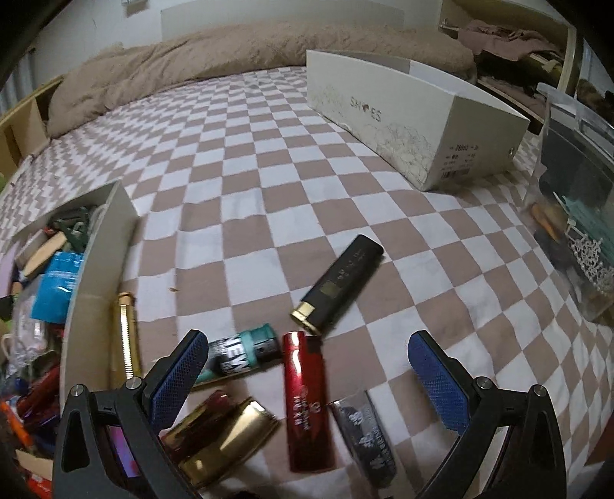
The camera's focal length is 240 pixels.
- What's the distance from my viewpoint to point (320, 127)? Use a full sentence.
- In this image, the depth of point (320, 127) is roughly 311 millimetres.
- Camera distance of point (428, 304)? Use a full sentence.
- Point (428, 304) appears at a camera distance of 148 millimetres.
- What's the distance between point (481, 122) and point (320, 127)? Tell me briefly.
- Straight-line distance, point (481, 122) to point (320, 127): 225 millimetres.
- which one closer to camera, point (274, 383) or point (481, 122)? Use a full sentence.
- Weighing point (274, 383) against point (481, 122) for camera distance, the nearer is point (274, 383).
